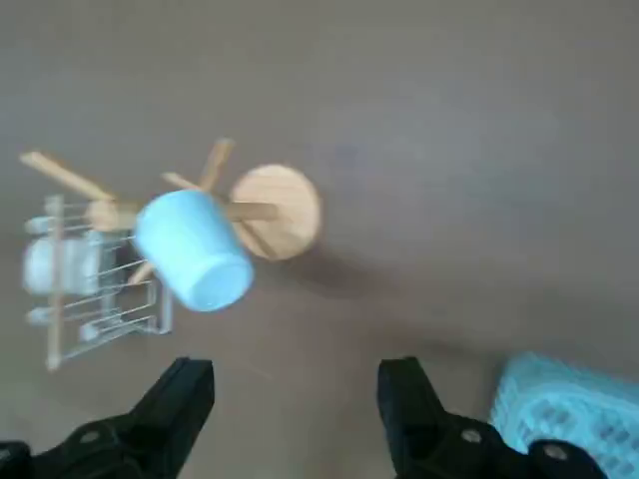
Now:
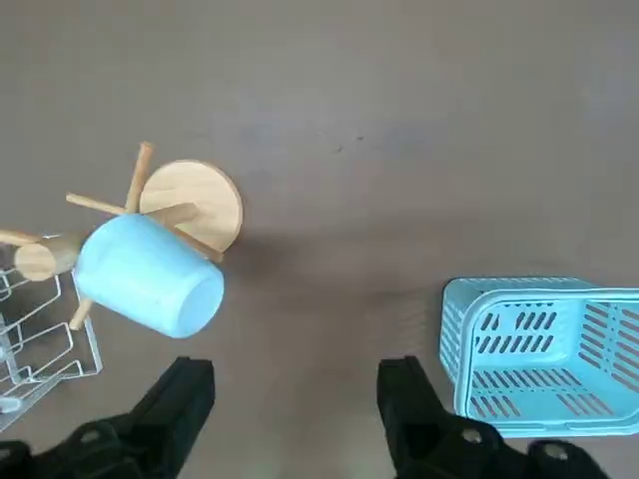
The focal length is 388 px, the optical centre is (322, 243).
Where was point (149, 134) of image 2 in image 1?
[258, 136]
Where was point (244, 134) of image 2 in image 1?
[339, 152]
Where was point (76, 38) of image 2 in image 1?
[223, 47]
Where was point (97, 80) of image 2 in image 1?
[230, 84]
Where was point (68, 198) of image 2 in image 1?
[166, 174]
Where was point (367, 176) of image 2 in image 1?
[452, 218]
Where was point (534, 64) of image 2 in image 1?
out of view
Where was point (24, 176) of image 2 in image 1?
[157, 152]
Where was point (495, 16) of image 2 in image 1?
out of view
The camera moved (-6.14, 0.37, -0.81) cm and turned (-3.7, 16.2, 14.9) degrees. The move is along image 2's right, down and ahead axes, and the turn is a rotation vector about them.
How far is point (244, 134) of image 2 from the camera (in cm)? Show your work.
Match in image 1: (339, 152)
Lens distortion: small
With the camera's turn undone = (339, 152) rotated by (3.7, -16.2, -14.9) degrees = (199, 135)
Parallax in x = 199 - 244 = -45 px
Pixels from centre = 199 - 322 = -123 px
Depth = (focal length * move right - pixels from centre * move ahead) / parallax = (388 * (-6.14) - (-123) * (-0.81)) / (-45) = (-2382.32 - 99.63) / (-45) = -2481.95 / (-45) = 55.2 cm
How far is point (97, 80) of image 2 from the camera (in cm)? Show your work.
Match in image 1: (230, 84)
Lens distortion: small
With the camera's turn undone = (230, 84) rotated by (3.7, -16.2, -14.9) degrees = (48, 80)
Parallax in x = 48 - 97 = -49 px
Pixels from centre = 48 - 322 = -274 px
Depth = (focal length * move right - pixels from centre * move ahead) / parallax = (388 * (-6.14) - (-274) * (-0.81)) / (-49) = (-2382.32 - 221.94) / (-49) = -2604.26 / (-49) = 53.1 cm
